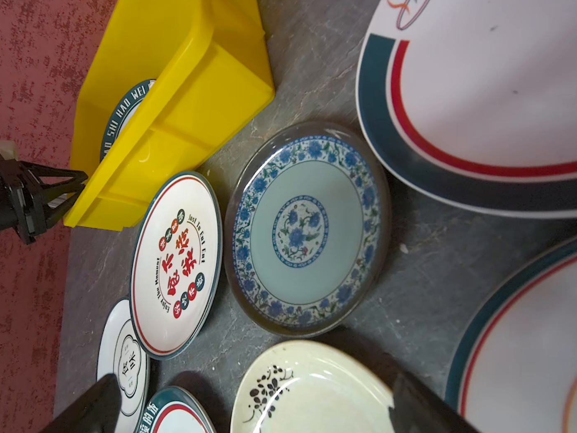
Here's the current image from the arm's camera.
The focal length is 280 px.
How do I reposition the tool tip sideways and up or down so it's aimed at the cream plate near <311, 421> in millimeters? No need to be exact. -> Right: 42 mm / down: 103 mm
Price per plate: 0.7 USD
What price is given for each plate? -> 0.7 USD
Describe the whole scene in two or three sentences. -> Several round plates with different decorations are spread over a grey, marbled-looking surface. A bright yellow bin stands near a reddish area and has another plate partly visible inside it. Dark gripper-like parts show at the left and bottom edges of the view.
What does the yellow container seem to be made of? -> It seems to be made of plastic.
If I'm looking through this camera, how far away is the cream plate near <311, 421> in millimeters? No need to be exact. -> 188 mm
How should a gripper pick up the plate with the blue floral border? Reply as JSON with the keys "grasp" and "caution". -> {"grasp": "pinch the rim from one side and lift slowly while keeping it level", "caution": "avoid squeezing hard or knocking it against the neighbouring plates"}
